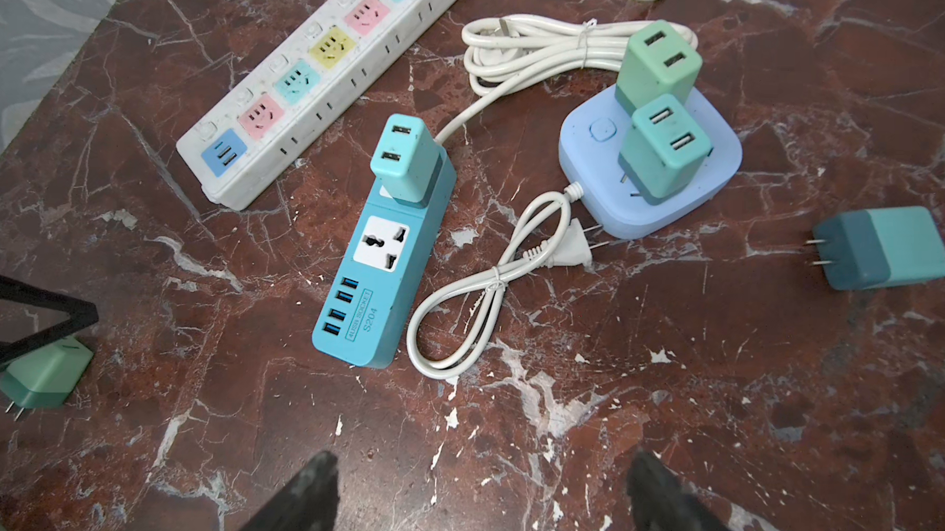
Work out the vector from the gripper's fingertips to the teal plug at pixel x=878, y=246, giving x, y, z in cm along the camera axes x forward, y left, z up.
(10.8, -23.0, 6.1)
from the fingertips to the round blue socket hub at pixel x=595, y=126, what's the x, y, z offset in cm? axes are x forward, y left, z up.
(15.6, -8.3, 14.2)
